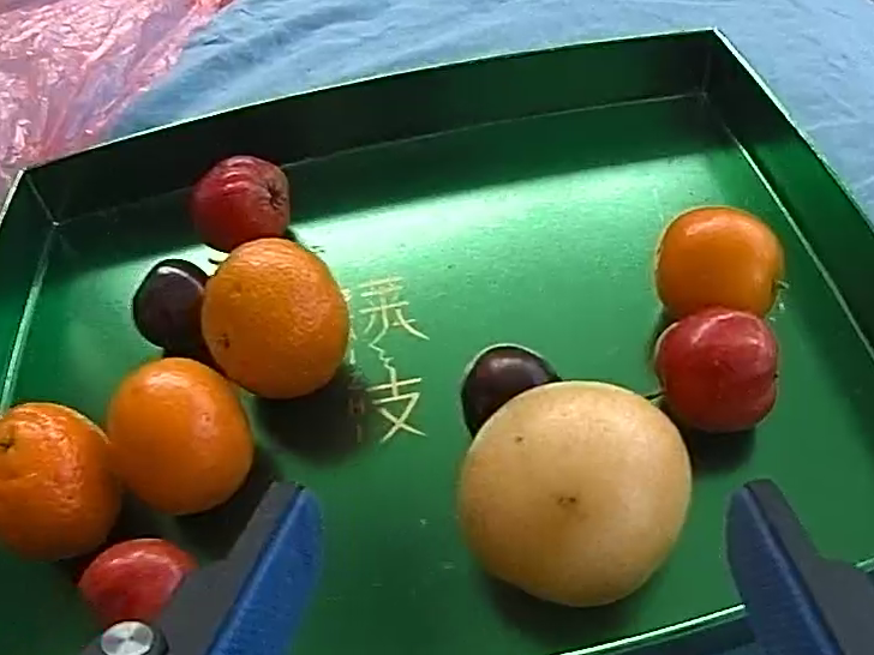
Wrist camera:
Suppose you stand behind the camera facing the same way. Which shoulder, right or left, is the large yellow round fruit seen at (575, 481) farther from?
left
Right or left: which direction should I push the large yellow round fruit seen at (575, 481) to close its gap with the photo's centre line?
left
